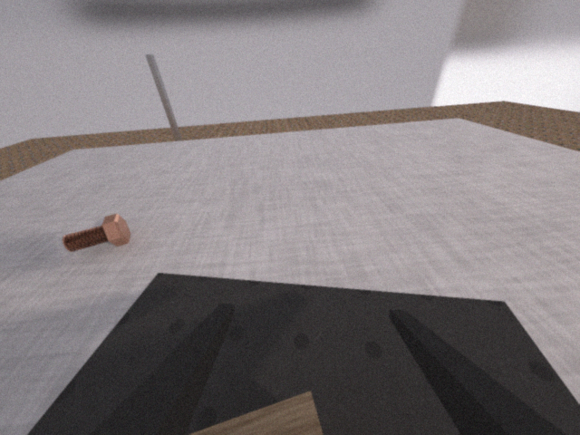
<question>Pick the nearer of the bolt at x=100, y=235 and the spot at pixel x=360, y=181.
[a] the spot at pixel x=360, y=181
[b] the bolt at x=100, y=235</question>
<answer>b</answer>
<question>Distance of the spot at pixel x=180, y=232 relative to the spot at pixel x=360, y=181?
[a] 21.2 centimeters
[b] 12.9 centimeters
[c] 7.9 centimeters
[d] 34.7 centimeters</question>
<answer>a</answer>
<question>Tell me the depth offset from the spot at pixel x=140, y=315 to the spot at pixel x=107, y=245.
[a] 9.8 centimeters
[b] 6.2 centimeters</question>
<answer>b</answer>
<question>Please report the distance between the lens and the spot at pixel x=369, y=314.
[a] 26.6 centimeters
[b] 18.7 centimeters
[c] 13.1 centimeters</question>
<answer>c</answer>
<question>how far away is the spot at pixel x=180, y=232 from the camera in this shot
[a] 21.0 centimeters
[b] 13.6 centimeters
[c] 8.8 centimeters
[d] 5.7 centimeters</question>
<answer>a</answer>
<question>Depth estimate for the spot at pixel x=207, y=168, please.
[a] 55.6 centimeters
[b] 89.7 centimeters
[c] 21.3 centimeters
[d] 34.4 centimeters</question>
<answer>d</answer>
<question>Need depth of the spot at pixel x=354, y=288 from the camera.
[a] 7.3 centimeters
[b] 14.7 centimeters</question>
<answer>b</answer>
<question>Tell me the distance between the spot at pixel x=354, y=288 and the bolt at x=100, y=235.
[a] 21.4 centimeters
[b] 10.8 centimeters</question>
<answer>a</answer>
